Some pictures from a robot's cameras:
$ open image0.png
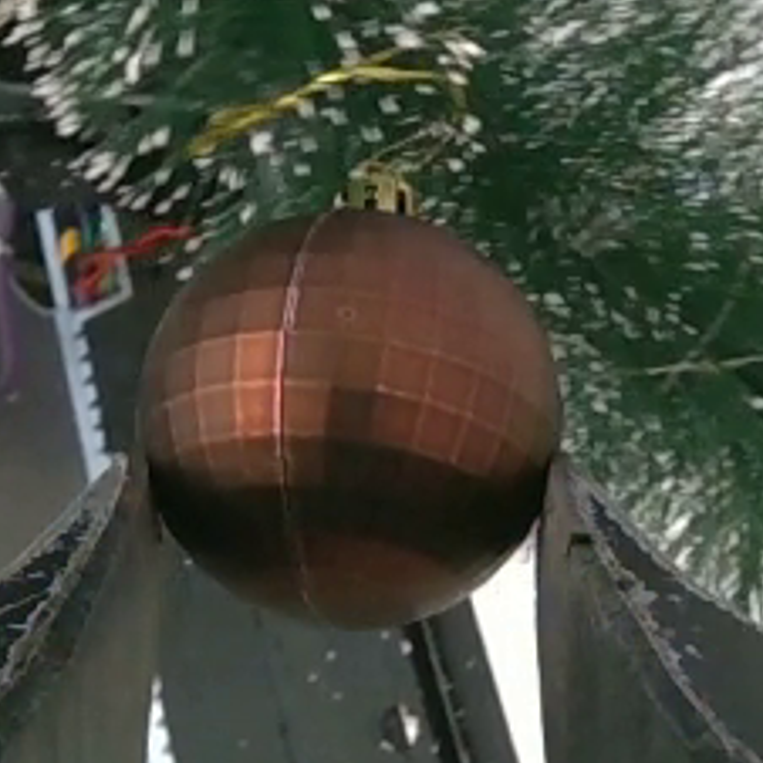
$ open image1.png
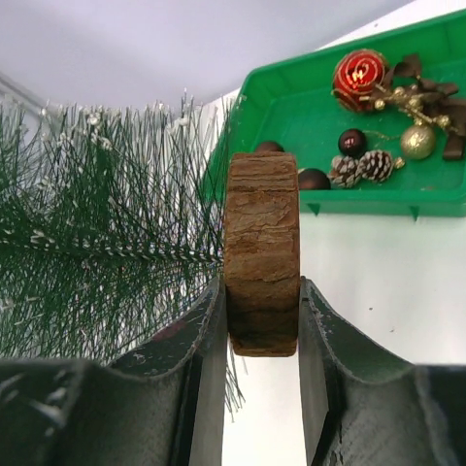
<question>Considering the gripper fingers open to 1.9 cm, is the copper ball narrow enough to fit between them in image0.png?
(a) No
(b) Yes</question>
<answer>(a) No</answer>
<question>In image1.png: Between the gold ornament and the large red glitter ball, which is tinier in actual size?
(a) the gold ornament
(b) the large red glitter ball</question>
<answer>(a) the gold ornament</answer>
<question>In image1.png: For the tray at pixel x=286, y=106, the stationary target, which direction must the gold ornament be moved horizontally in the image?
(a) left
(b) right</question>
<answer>(a) left</answer>
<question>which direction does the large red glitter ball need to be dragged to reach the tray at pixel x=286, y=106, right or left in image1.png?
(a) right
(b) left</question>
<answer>(b) left</answer>
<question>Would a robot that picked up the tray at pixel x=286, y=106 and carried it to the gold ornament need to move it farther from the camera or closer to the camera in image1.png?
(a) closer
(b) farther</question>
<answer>(a) closer</answer>
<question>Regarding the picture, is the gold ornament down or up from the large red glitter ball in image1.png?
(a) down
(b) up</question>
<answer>(a) down</answer>
